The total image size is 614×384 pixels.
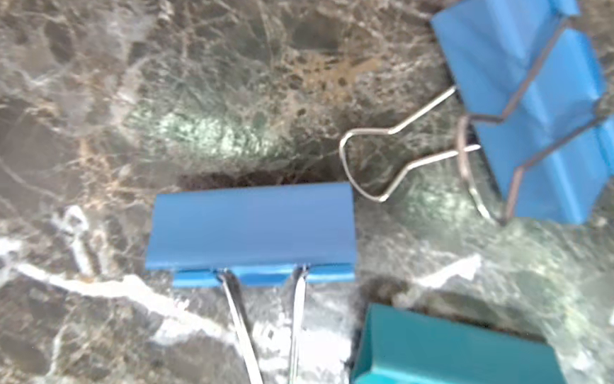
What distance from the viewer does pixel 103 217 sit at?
13.4 centimetres

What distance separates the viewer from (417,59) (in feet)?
0.40

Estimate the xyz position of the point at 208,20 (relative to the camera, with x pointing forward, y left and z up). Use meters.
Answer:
(0.119, 0.026, 0.041)

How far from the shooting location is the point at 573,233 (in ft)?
0.43

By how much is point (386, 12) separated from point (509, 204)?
0.05 m

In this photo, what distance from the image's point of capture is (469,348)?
0.13 meters

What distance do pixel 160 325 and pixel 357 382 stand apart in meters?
0.06

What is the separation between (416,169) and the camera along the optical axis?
0.13 m

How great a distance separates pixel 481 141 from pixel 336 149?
0.114 feet

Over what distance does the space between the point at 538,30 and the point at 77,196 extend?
122 millimetres

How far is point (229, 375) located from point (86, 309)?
0.05 m

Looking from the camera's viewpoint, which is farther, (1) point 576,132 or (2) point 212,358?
(2) point 212,358

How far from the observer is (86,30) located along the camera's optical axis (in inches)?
4.73

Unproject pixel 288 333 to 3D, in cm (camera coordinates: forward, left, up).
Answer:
(14.2, 0.6, -3.9)

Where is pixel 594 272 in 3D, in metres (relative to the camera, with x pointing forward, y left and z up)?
(0.134, -0.074, -0.019)

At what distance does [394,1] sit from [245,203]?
58mm

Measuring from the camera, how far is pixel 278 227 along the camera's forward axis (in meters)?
0.11

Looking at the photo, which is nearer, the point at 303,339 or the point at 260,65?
the point at 260,65

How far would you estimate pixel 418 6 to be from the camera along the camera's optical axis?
117mm

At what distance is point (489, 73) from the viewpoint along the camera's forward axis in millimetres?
107

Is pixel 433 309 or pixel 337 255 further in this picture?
pixel 433 309
